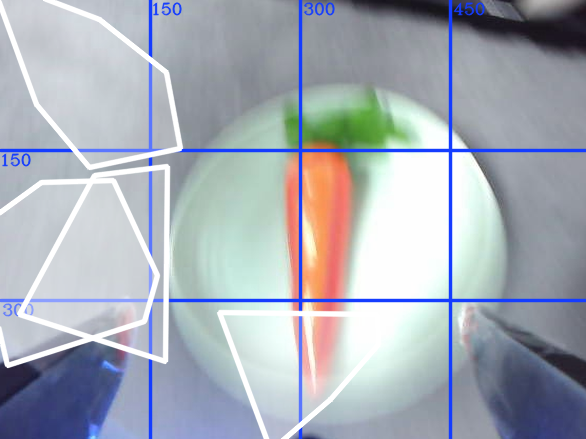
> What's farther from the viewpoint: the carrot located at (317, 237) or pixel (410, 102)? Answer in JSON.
{"result": "pixel (410, 102)"}
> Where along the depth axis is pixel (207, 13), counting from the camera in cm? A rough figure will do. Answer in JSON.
{"result_cm": 40}
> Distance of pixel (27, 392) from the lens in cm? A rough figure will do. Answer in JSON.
{"result_cm": 7}
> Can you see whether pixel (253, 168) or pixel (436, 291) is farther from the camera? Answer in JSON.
{"result": "pixel (253, 168)"}
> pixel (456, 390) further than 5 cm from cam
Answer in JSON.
{"result": true}
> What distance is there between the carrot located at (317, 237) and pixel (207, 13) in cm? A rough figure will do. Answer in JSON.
{"result_cm": 24}
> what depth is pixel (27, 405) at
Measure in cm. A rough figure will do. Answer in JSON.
{"result_cm": 7}
